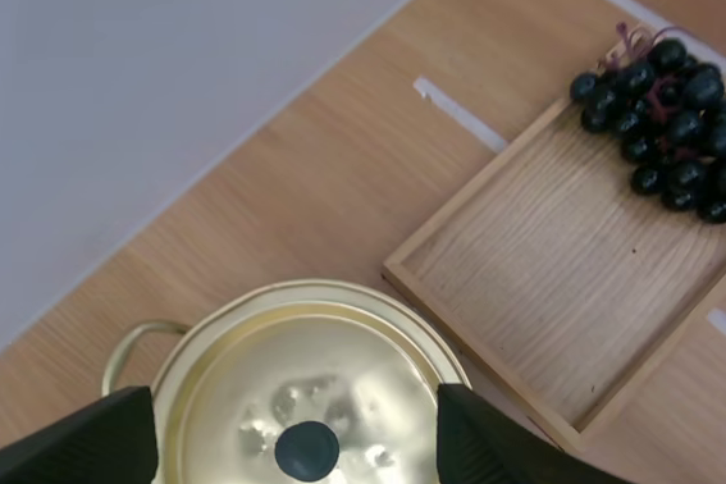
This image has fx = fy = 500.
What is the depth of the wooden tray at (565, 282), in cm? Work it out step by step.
Actual size ≈ 15.6 cm
Edge pixels: (485, 169), (670, 348)
Size in pixels = √((670 − 485)² + (348 − 169)²) = 257 px
Distance = focal length × actual size ÷ size in pixels = 500 × 15.6 ÷ 257 = 30.4 cm
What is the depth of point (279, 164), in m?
0.366
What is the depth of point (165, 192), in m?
0.349
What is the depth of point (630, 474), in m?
0.295
